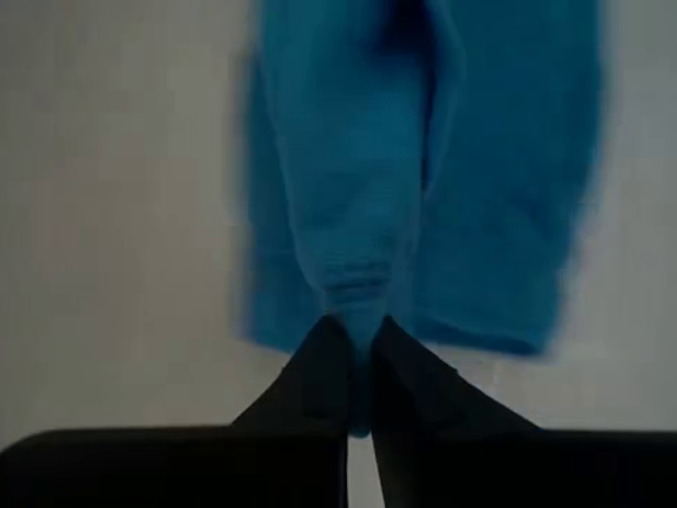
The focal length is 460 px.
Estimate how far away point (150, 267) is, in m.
0.200
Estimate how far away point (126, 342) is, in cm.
19.9
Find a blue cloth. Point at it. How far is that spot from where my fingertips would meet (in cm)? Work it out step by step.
Where the fingertips would meet: pixel (370, 338), depth ≈ 11.0 cm
Blue cloth: pixel (488, 119), depth ≈ 18.5 cm
Ahead = object depth − fingertip depth = 18.5 − 11.0 = 7.5 cm
Right of the fingertips ≈ 5.5 cm
Down from the fingertips ≈ -7.6 cm
Total distance = √(ahead² + right² + down²) = √(7.5² + 5.5² + (-7.6)²) = 12.0 cm
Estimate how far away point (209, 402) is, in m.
0.196
